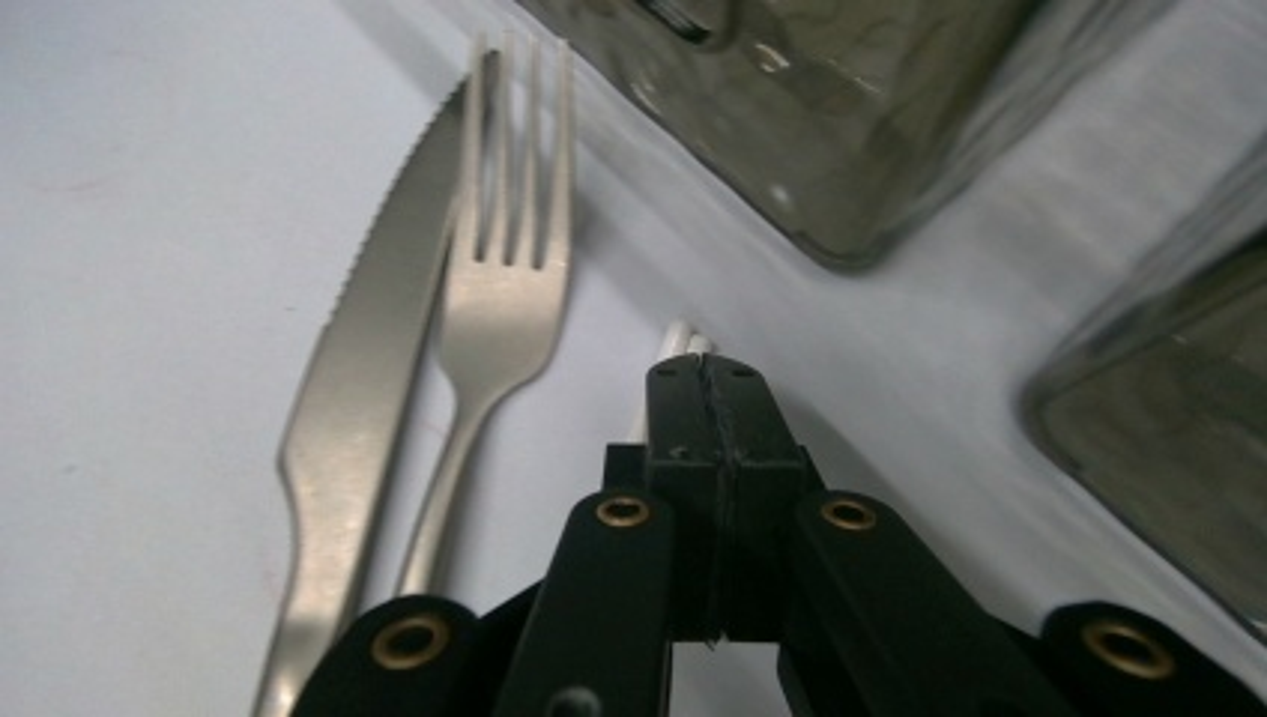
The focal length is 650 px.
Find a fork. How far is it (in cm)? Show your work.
Position in the image: (509, 276)
Edges: (442, 312), (558, 328)
Size in pixels = sqrt((558 - 442)^2 + (328 - 312)^2) = 117 px
Real size: about 2.3 cm
Depth = focal length * real size / size in pixels = 650 * 2.3 / 117 = 12.8 cm
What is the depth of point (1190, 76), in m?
0.131
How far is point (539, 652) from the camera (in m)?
0.048
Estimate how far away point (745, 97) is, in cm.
10.5
